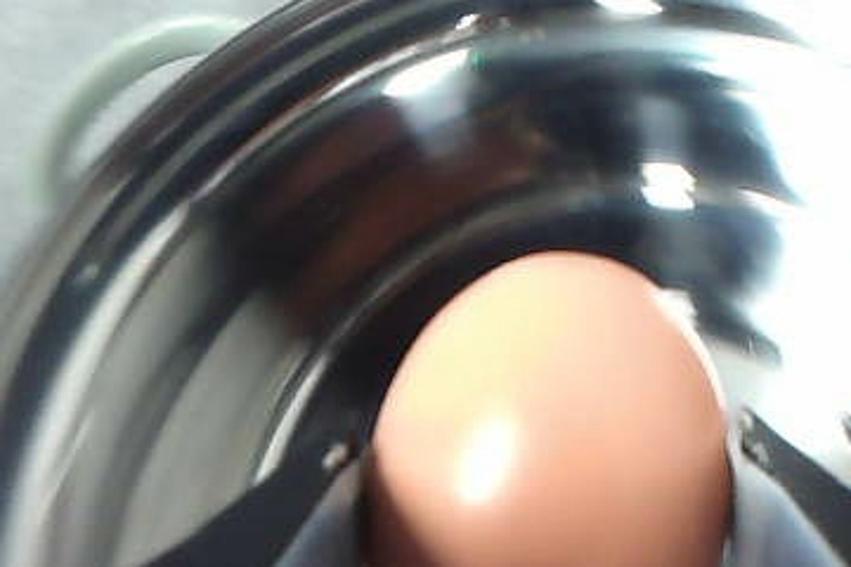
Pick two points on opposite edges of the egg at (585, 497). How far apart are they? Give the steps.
Real size ~ 4.0 cm
Endpoints: (367, 497), (729, 497)
Apparent size = 729 - 367 = 362 px
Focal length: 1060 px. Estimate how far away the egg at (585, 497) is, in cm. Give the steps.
Distance from the camera = focal length * real size / apparent size = 1060 * 4.0 / 362 = 11.7 cm
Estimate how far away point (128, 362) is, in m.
0.242
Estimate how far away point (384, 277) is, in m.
0.286
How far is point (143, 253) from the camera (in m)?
0.240
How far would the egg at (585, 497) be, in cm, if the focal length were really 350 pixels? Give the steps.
Distance from the camera = focal length * real size / apparent size = 350 * 4.0 / 362 = 3.9 cm
